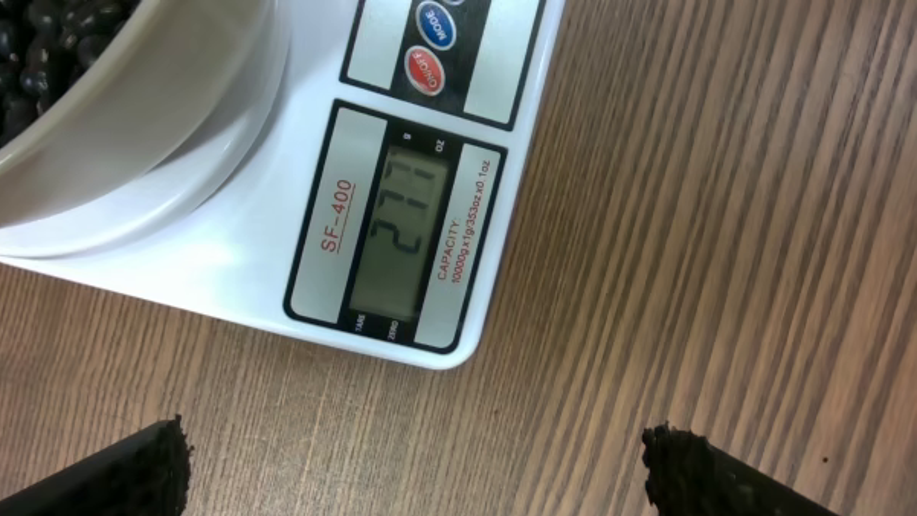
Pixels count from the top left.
Q1. How far should the end effector advance along its axis to be level with the scale at <478, 330>?
[a] 3 centimetres
[b] 9 centimetres
[c] 4 centimetres
[d] 6 centimetres
A1. [d]

Q2. Checking alignment with the scale at <478, 330>: does the arm go left or right?
[a] left
[b] right
A2. [b]

